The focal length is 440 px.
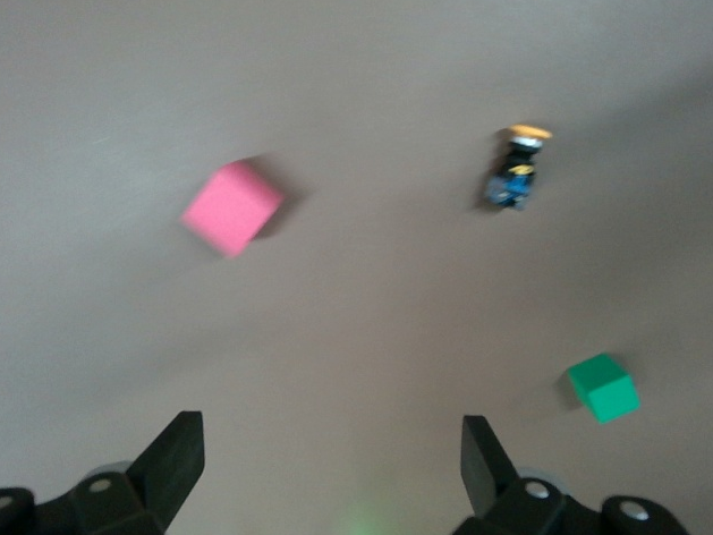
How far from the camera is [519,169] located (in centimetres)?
41.0

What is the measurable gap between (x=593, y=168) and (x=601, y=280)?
129 mm

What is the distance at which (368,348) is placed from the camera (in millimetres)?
513

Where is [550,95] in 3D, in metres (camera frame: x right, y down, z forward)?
(0.190, -0.168, 0.428)

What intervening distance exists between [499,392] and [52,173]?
550 mm

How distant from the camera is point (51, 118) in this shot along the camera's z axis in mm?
423

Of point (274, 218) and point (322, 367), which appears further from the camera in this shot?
point (322, 367)

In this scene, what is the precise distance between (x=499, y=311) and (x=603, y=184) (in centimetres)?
17.4

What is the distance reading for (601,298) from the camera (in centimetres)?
50.0

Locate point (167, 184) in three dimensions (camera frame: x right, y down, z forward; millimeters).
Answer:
(-192, -84, 446)

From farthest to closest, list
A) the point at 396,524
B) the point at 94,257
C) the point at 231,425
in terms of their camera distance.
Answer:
the point at 396,524 → the point at 231,425 → the point at 94,257

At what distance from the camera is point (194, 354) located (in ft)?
1.675

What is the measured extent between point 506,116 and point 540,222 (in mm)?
119

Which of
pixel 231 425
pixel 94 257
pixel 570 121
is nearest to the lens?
pixel 570 121

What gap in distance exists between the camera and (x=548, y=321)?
1.666ft

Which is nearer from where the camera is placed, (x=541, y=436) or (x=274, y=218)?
(x=274, y=218)

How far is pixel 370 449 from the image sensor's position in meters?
0.561

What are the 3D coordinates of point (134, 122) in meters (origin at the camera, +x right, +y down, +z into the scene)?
(-0.215, -0.140, 0.426)

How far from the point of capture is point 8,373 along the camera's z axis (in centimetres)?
51.3

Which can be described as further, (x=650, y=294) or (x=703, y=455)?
(x=703, y=455)

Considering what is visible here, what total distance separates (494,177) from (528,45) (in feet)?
0.408

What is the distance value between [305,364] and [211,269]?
6.07 inches

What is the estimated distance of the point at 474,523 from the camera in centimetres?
8.6
